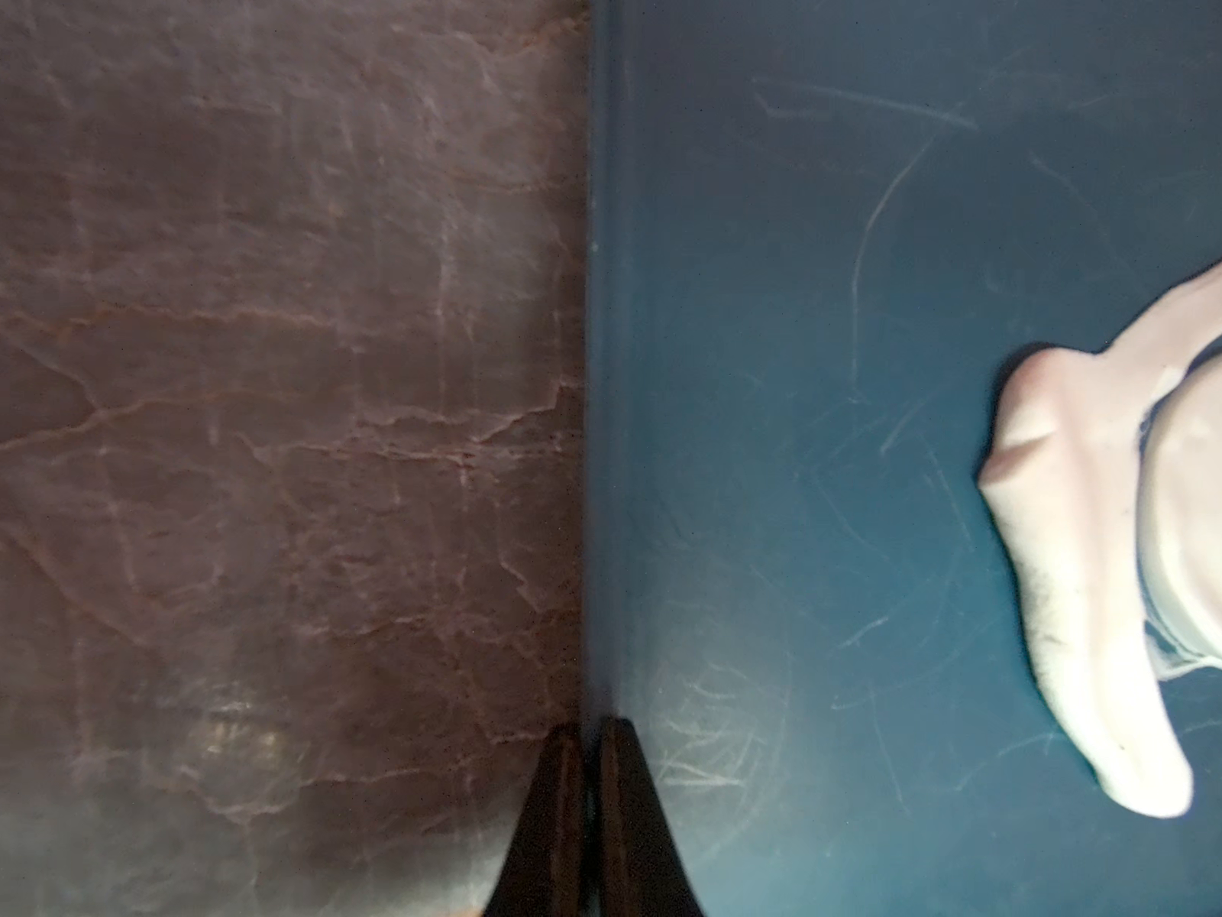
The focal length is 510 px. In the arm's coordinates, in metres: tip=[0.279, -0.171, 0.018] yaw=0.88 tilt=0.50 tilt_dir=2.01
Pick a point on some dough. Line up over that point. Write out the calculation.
Dough: pixel (1070, 556)
Spot straight below the gripper: (587, 735)
Offset right in the image ~ 0.100 m
Offset up in the image ~ 0.030 m
Image right, in the arm's axes = (cos(yaw), sin(yaw)) = (cos(0.88), sin(0.88)) = (0.637, 0.771)
Image up, in the arm's axes = (-sin(yaw), cos(yaw)) = (-0.771, 0.637)
Move = offset right * image right + offset up * image up = 0.100 * (0.637, 0.771) + 0.030 * (-0.771, 0.637) = (0.041, 0.096) m
Goal = tip + move = (0.279, -0.171) + (0.041, 0.096) = (0.320, -0.075) m
Length of the move = sqrt(0.041**2 + 0.096**2) = 0.104 m
Already lined up (within 0.02 m)? 0.104 >= 0.02, so no
